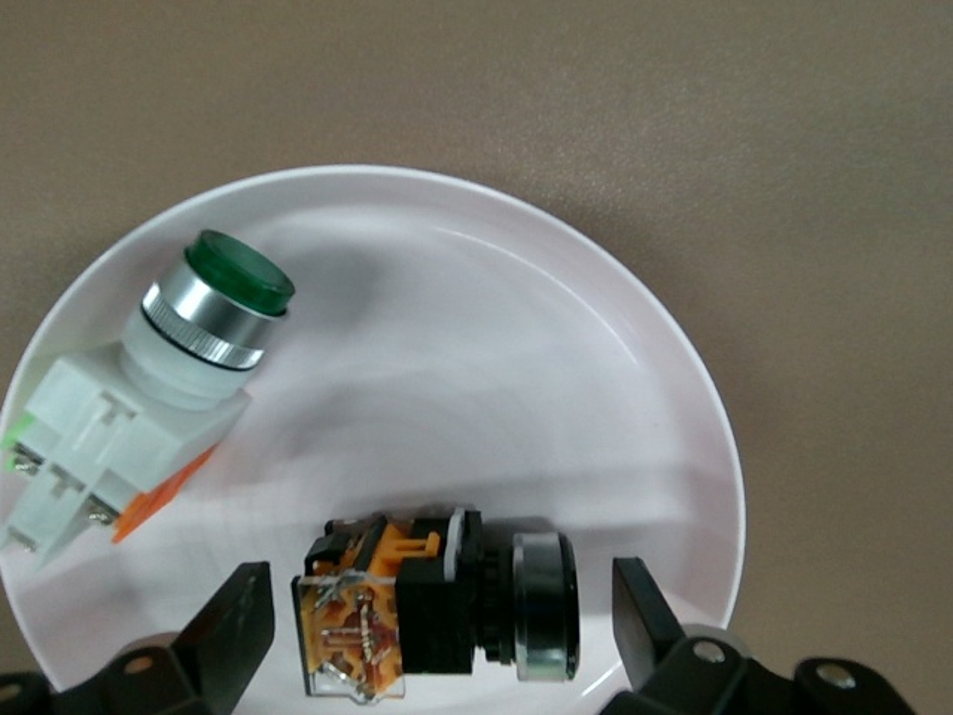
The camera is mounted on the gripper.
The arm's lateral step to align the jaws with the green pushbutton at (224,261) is 4 centimetres left.
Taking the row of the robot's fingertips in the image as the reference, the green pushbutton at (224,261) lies above it.
